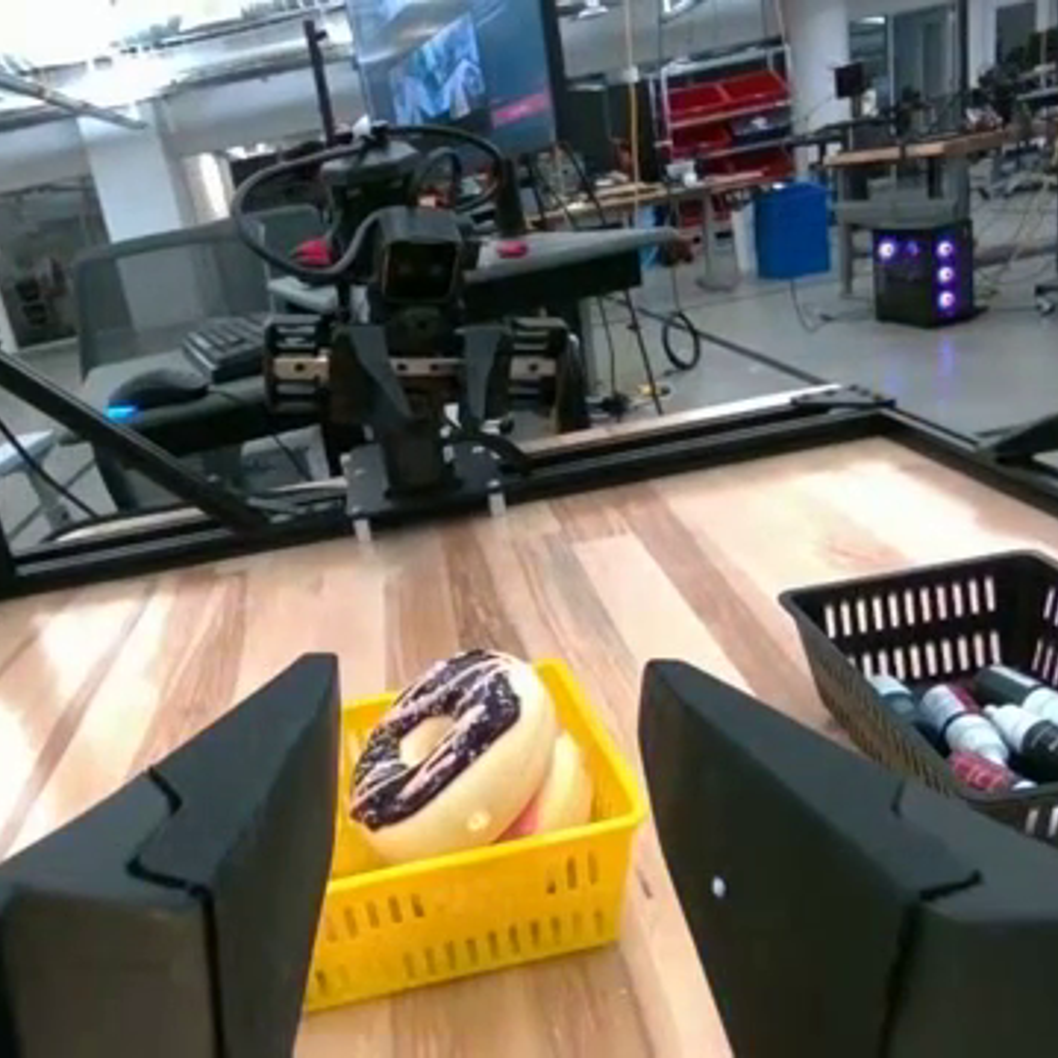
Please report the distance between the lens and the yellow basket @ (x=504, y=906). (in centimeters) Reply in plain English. The distance from the camera to the yellow basket @ (x=504, y=906) is 30.0 cm.
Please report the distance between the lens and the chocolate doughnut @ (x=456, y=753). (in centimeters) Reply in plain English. The distance from the camera to the chocolate doughnut @ (x=456, y=753) is 30.6 cm.
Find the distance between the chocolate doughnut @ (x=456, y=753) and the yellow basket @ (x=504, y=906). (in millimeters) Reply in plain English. The actual distance between the chocolate doughnut @ (x=456, y=753) and the yellow basket @ (x=504, y=906) is close to 50 mm.
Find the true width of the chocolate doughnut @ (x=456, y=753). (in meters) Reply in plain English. Side to side, the width of the chocolate doughnut @ (x=456, y=753) is about 0.076 m.
